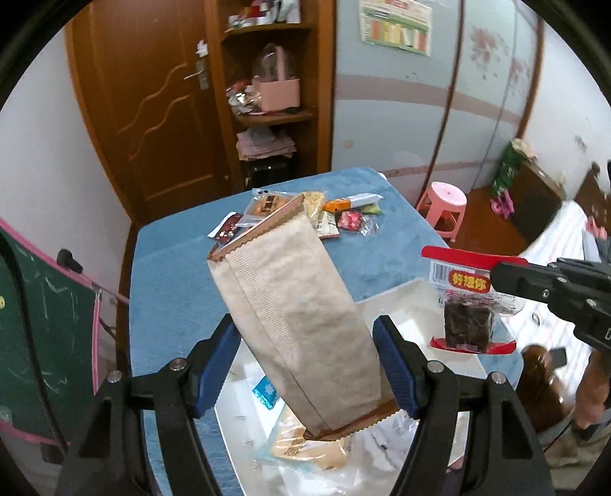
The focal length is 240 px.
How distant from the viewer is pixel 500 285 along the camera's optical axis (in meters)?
0.10

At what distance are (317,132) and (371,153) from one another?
0.33m

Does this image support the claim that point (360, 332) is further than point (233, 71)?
No

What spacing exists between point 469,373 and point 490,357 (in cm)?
12.3

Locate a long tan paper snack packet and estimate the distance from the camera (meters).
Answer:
(294, 317), 0.097 meters

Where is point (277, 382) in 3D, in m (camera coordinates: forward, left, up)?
(0.098, 0.012, -0.058)

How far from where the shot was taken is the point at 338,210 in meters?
0.46

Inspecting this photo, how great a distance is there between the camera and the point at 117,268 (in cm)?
108.0

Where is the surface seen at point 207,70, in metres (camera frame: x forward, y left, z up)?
(0.906, 0.537, 1.050)

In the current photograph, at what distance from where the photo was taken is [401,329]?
1.113ft

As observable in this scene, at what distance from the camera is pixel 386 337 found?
0.10 metres

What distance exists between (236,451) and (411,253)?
0.44 meters

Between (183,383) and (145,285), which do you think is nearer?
(183,383)

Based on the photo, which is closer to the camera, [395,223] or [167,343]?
[167,343]

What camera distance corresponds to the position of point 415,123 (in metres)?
0.97

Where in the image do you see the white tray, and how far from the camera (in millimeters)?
(404, 301), 331 millimeters

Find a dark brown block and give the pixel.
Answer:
[466, 310]

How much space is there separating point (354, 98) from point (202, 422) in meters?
1.10

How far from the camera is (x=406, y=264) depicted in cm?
41.5

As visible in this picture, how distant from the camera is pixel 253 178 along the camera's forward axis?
1.18 m
